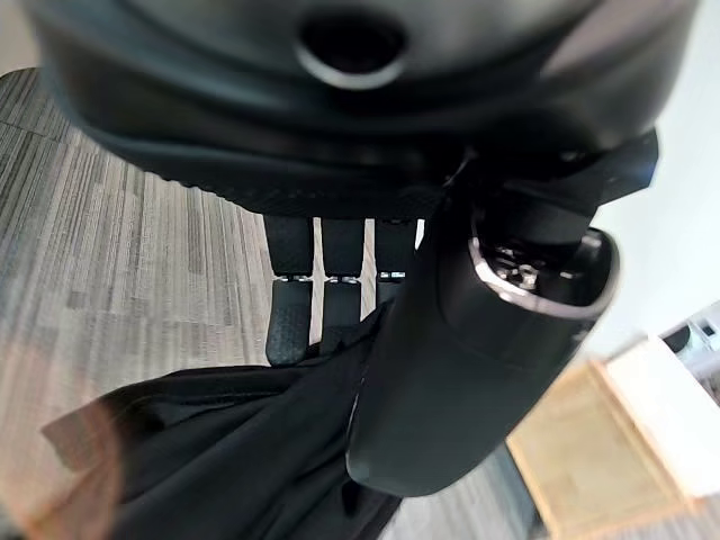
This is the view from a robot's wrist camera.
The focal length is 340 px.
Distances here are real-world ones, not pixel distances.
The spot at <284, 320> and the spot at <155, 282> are 736 millimeters apart.
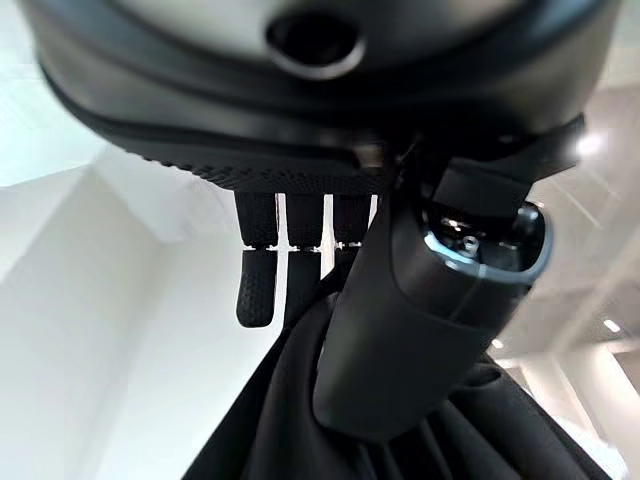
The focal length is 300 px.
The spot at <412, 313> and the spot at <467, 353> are 15 millimeters apart.
